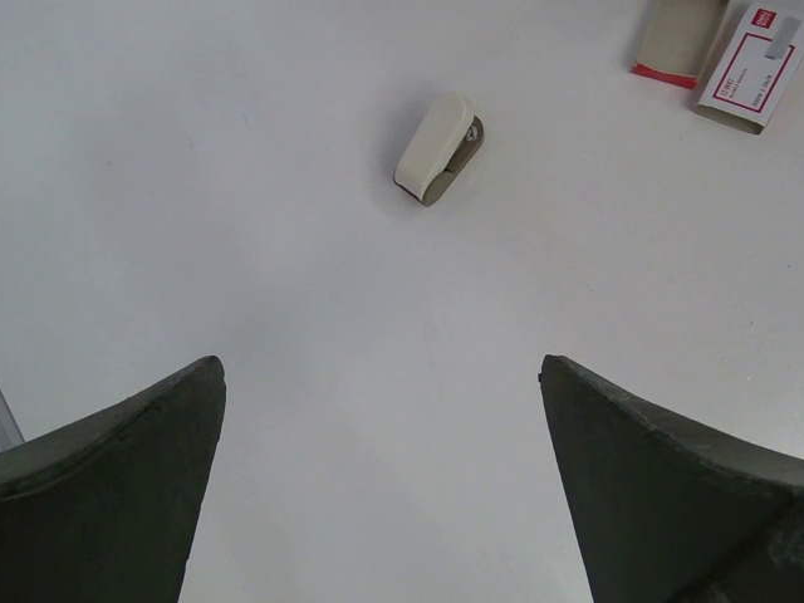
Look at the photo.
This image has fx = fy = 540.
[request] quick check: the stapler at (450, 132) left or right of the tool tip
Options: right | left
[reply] right
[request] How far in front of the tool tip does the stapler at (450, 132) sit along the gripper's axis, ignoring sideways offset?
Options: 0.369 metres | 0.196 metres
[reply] 0.196 metres
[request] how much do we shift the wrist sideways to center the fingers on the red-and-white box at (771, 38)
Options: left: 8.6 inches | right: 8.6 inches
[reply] right: 8.6 inches
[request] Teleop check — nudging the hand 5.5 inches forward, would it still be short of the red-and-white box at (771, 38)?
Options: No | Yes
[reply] Yes
